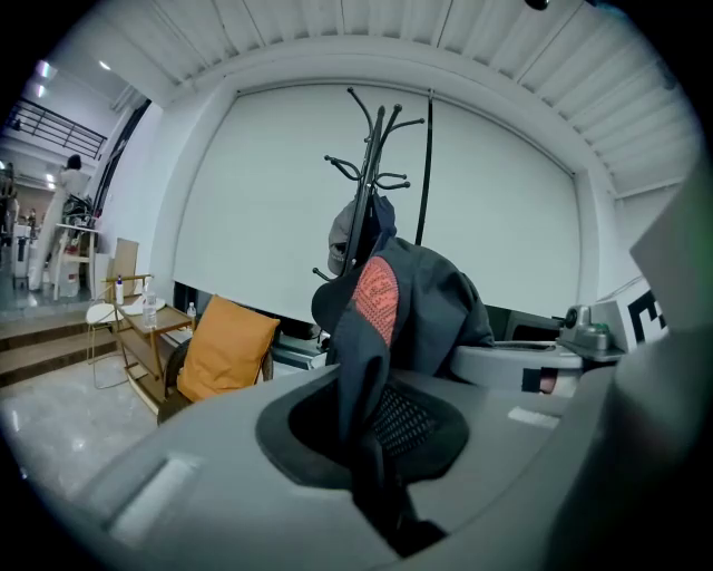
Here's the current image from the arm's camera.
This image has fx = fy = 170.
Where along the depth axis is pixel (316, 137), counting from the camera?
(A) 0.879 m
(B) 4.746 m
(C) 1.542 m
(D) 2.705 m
(A) 0.879 m
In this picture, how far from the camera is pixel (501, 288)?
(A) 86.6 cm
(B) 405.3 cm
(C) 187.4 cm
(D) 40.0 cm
(A) 86.6 cm
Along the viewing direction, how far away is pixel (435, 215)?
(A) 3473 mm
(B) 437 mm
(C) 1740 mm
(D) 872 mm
(D) 872 mm
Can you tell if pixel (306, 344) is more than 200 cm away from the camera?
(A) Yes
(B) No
(B) No
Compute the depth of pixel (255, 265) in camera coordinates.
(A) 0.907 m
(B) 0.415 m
(A) 0.907 m
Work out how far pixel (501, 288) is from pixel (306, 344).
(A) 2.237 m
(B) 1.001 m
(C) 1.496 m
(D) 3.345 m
(C) 1.496 m
